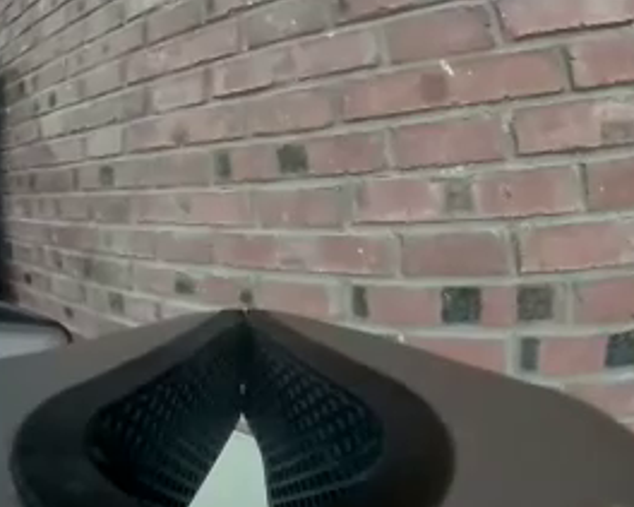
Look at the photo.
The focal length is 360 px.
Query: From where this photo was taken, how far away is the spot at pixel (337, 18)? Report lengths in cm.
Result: 35.8cm.
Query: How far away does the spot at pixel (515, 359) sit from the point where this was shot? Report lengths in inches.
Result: 15.5in.
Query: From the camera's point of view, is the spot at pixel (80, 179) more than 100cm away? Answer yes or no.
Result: No.
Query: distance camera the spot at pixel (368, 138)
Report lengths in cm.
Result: 38.7cm.
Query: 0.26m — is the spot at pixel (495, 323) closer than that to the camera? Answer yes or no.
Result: No.
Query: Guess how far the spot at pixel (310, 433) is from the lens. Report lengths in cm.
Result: 8.6cm.
